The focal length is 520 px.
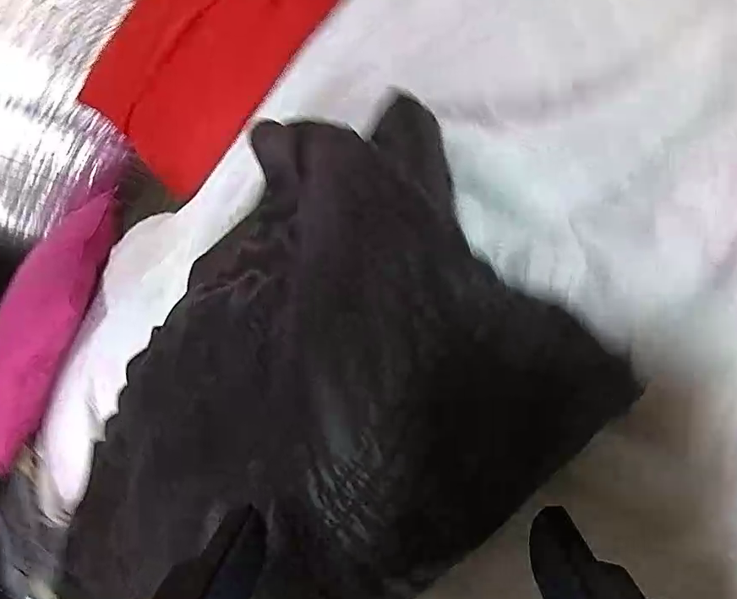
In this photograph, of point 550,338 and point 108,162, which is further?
point 108,162

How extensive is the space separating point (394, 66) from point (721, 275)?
264 millimetres

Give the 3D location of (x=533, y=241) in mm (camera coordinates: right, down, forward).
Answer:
(60, -22, 185)

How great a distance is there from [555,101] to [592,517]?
16.8cm

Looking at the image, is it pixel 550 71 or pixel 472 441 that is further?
pixel 550 71

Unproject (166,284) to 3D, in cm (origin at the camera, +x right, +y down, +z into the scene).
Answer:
(-24.0, -2.2, 58.5)

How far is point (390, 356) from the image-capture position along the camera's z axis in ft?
0.438

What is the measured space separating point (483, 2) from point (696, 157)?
0.205m

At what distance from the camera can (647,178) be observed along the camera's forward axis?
0.154 m

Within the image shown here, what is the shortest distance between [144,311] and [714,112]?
0.601 metres

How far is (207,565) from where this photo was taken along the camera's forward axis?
84mm

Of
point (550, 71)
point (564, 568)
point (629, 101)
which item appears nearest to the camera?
point (564, 568)

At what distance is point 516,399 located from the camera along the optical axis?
118 mm

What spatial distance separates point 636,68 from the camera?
17.5 cm

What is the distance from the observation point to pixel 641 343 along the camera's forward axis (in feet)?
0.444

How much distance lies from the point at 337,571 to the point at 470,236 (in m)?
0.142

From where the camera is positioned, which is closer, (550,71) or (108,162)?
(550,71)

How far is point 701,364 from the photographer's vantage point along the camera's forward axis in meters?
0.119

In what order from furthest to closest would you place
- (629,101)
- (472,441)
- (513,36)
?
(513,36) → (629,101) → (472,441)

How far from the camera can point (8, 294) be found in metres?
0.717

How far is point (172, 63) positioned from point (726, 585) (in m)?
0.844

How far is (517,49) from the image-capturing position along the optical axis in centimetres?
23.8

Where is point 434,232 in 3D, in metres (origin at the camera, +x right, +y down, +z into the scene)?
(0.019, -0.020, 0.151)
